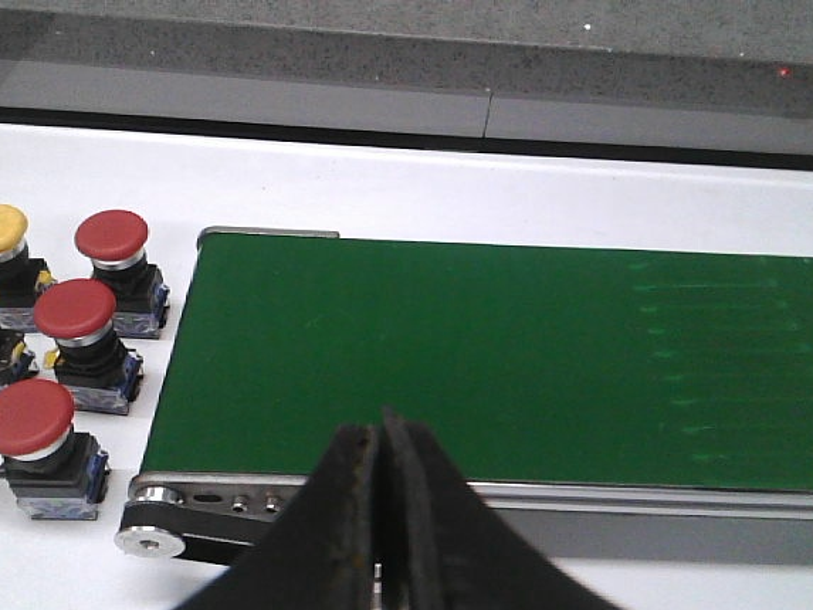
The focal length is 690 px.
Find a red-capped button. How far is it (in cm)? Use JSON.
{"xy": [111, 234], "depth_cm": 37.4}
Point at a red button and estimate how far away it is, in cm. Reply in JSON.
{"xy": [77, 308], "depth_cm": 33.8}
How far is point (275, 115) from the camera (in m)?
0.558
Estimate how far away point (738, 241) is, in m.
0.507
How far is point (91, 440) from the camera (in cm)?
33.8
